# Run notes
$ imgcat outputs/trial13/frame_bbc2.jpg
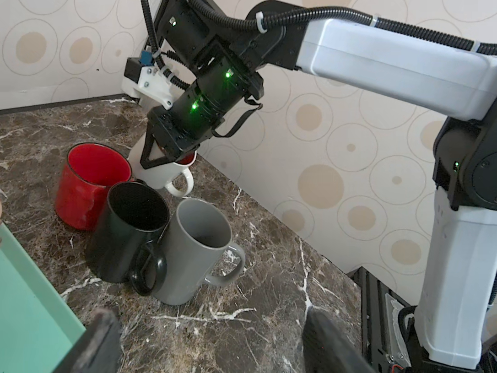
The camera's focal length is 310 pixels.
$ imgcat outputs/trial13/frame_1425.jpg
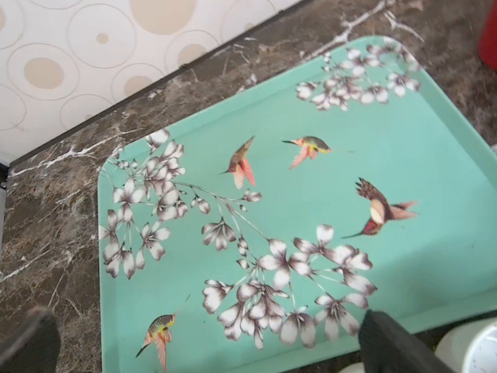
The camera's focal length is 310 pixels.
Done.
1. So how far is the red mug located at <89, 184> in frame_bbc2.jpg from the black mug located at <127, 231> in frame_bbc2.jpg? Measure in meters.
approx. 0.080 m
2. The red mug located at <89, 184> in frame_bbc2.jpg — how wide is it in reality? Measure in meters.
approx. 0.062 m
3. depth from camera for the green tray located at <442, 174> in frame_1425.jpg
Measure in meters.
approx. 0.315 m
